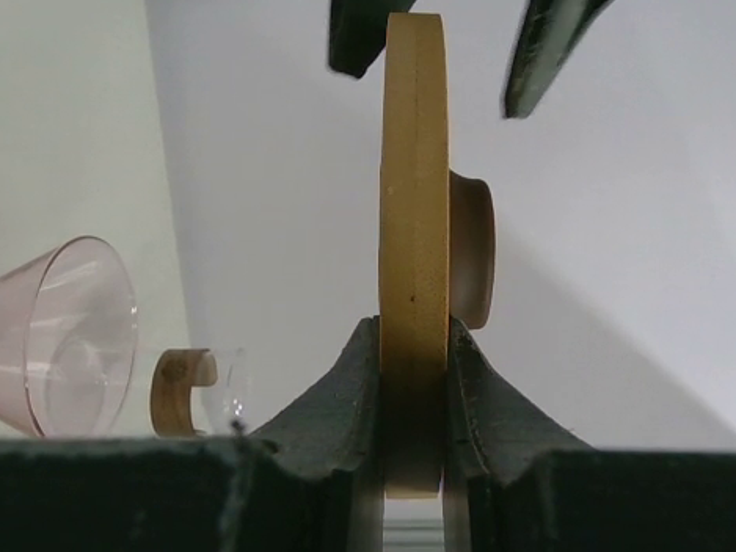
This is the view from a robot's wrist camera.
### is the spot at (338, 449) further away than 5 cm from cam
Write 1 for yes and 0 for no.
1

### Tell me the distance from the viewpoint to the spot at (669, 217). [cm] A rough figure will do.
about 69 cm

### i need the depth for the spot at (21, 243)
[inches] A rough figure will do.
about 17 in

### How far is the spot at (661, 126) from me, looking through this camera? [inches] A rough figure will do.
about 26 in

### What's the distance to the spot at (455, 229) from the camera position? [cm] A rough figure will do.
about 15 cm

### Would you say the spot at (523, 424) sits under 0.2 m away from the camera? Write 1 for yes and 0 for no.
1

